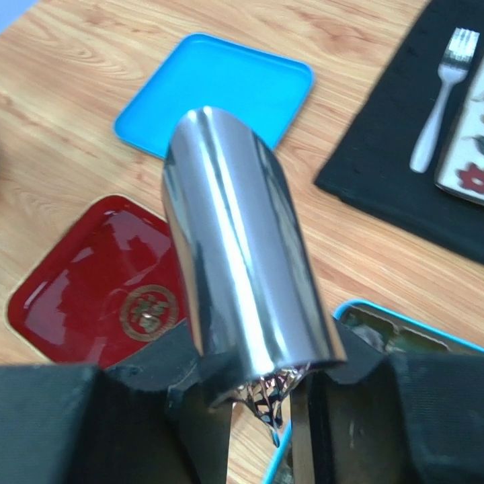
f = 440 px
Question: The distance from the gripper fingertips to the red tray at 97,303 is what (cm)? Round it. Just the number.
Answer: 32

